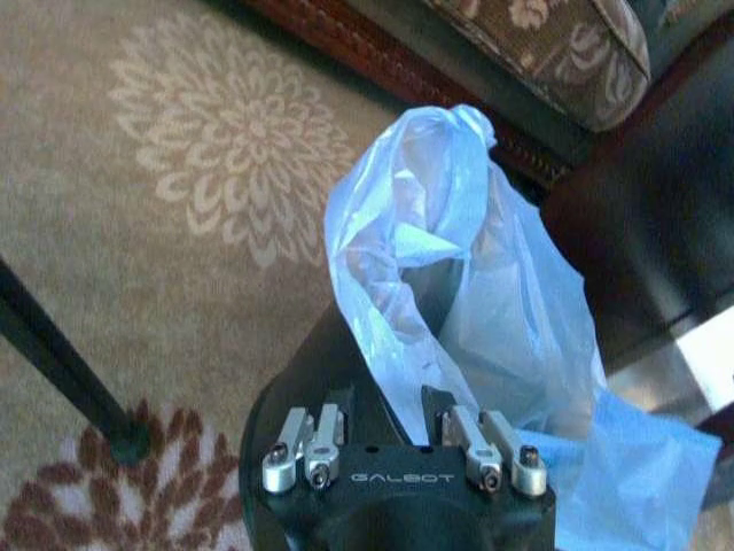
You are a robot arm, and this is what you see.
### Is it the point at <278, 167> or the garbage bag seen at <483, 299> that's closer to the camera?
The garbage bag seen at <483, 299>.

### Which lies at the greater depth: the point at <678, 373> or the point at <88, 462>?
The point at <678, 373>.

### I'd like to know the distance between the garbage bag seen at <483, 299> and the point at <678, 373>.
1.372 metres.

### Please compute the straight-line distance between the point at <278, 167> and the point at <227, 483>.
0.415 metres.

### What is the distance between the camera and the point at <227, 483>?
0.415 metres.

